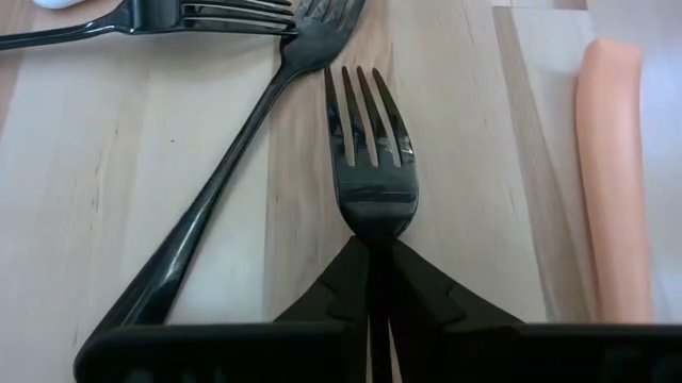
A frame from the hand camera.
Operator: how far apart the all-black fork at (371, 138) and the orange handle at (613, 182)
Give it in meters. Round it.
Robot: ~0.08 m
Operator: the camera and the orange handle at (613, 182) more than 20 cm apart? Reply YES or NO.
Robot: NO.
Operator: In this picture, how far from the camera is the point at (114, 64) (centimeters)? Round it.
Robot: The point at (114, 64) sits about 10 cm away.
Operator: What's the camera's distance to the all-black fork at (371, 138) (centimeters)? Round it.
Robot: Around 10 cm.
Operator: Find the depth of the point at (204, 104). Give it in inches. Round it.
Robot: That's 4 in.
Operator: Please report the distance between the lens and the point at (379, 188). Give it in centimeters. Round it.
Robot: Around 10 cm.
